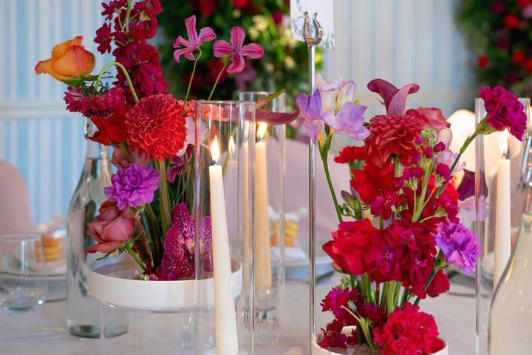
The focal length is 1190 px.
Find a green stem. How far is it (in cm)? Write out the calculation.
Location: (329, 180)
Edges: (319, 144), (340, 221)
Size in pixels = sqrt((340 - 319)^2 + (221 - 144)^2) = 80 px
True size: about 8.4 cm
Distance = focal length * true size / size in pixels = 1190 * 8.4 / 80 = 125.0 cm
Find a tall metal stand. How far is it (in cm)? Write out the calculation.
Location: (310, 74)
Edges: (310, 352), (316, 15)
Size in pixels = sqrt((316 - 310)^2 + (352 - 15)^2) = 337 px
True size: about 37.4 cm
Distance = focal length * true size / size in pixels = 1190 * 37.4 / 337 = 132.1 cm
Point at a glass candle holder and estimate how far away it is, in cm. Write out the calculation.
Location: (270, 220)
Edges: (270, 93), (270, 344)
Size in pixels = 344 - 93 = 251 px
True size: about 32.3 cm
Distance = focal length * true size / size in pixels = 1190 * 32.3 / 251 = 153.1 cm
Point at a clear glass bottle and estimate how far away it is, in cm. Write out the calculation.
Location: (80, 241)
Edges: (81, 336), (90, 121)
Size in pixels = sqrt((90 - 81)^2 + (336 - 121)^2) = 215 px
True size: about 27.3 cm
Distance = focal length * true size / size in pixels = 1190 * 27.3 / 215 = 151.1 cm
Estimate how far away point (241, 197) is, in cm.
127.9
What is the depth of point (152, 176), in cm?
134.2
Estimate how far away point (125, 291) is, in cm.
133.0
